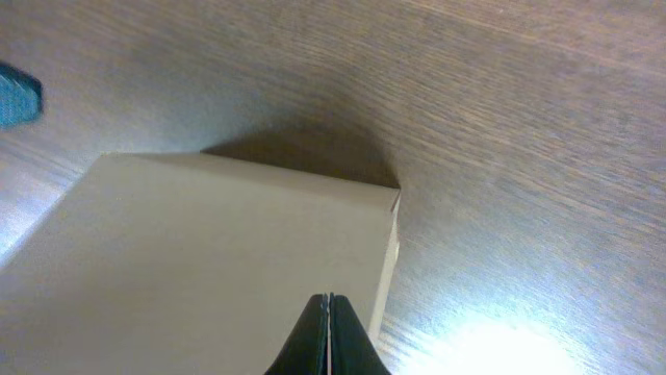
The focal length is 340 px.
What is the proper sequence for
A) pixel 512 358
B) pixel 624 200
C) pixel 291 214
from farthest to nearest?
pixel 512 358, pixel 624 200, pixel 291 214

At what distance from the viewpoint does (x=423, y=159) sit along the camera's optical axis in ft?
0.878

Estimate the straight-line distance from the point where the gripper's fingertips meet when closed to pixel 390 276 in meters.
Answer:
0.203

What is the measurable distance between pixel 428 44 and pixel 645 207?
192mm

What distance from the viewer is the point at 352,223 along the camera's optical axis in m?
0.177

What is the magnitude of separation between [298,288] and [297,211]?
0.043m

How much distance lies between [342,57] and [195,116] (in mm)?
147

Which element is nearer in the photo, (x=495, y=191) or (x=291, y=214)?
(x=291, y=214)

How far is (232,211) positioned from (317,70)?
0.496ft

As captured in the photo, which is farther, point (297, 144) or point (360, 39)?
point (297, 144)

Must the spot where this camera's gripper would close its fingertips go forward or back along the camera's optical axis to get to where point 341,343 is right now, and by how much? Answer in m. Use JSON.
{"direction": "back", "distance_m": 0.030}

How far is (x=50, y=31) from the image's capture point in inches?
13.49

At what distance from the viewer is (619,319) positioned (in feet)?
0.811

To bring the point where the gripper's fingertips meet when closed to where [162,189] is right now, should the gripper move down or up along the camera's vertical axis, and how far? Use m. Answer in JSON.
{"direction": "up", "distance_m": 0.033}

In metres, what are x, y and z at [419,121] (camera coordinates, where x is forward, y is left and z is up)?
(0.264, -0.070, 0.051)

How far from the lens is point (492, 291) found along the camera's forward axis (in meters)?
0.267

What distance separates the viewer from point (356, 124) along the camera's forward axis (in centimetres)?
27.7

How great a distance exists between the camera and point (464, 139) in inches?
10.15

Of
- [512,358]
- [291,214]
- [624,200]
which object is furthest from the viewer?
[512,358]

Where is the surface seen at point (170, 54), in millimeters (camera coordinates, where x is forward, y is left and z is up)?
(312, 149, 122)

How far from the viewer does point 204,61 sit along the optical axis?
0.304 metres

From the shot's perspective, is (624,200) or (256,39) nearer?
(624,200)

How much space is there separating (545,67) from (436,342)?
0.230 metres

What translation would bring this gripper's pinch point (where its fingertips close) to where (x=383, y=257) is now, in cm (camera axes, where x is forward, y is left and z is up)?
(7.0, -2.6, 0.0)

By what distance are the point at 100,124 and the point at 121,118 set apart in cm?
2.7

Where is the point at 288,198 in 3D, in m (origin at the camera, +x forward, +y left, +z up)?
(0.189, 0.023, -0.007)

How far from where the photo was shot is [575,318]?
25.5 cm
